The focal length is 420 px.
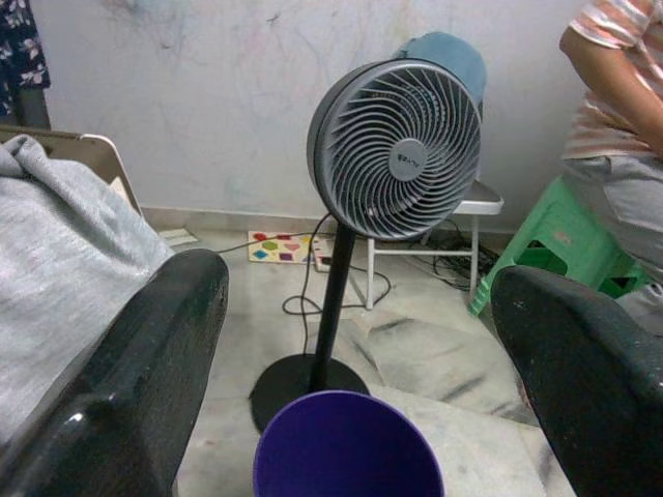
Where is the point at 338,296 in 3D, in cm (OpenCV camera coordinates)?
(0.9, 9.3, 82.6)

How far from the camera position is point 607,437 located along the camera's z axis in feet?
0.208

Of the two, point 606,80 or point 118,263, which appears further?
point 606,80

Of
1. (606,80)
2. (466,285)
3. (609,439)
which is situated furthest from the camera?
(466,285)

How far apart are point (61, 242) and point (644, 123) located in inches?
41.43

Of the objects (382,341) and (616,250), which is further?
(382,341)

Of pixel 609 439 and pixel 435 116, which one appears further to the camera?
pixel 435 116

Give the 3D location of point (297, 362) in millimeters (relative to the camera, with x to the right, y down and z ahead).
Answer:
(-90, 287, 1066)

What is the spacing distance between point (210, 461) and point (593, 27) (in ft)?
3.954

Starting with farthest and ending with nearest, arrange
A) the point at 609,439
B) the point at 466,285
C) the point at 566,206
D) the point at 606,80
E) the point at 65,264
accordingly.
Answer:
1. the point at 466,285
2. the point at 566,206
3. the point at 606,80
4. the point at 65,264
5. the point at 609,439

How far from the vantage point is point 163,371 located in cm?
6.3

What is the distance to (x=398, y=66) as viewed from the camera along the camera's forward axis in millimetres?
540

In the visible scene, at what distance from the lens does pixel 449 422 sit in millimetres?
1022

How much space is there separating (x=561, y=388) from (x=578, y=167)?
1.117 metres

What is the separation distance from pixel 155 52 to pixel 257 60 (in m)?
0.290

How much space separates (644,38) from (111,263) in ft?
3.625

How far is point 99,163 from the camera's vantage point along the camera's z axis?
36.3cm

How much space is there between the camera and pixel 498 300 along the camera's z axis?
101 mm

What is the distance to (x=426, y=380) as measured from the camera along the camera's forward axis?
112.2cm

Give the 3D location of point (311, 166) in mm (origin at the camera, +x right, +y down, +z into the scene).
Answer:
(-31, -116, 593)

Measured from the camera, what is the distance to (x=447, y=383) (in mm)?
1126

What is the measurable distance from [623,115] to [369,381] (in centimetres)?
84.2

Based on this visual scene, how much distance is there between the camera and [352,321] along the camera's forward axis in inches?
49.32
